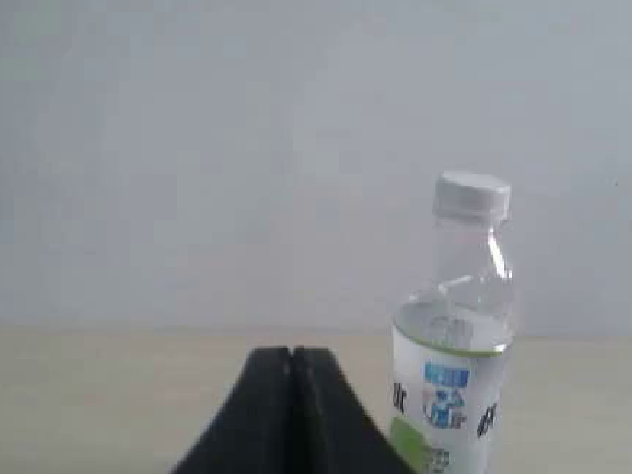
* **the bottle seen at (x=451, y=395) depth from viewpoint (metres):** 0.39
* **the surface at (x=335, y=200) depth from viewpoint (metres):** 0.66
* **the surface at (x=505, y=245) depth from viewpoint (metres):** 0.69
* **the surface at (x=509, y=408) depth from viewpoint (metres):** 0.61
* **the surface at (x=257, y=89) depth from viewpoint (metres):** 0.62
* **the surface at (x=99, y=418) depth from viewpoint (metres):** 0.55
